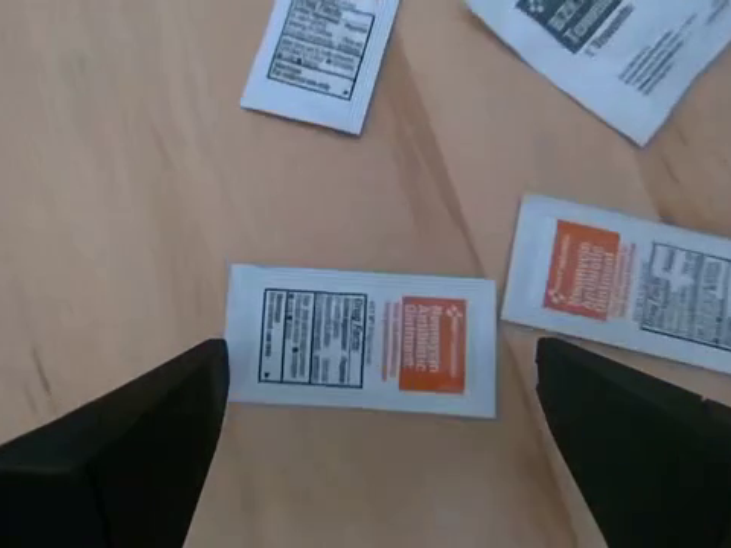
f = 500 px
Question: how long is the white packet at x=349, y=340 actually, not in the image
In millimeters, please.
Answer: 63 millimeters.

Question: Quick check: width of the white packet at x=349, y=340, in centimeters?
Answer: 3.1 centimeters.

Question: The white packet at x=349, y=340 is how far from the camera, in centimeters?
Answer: 11.5 centimeters.

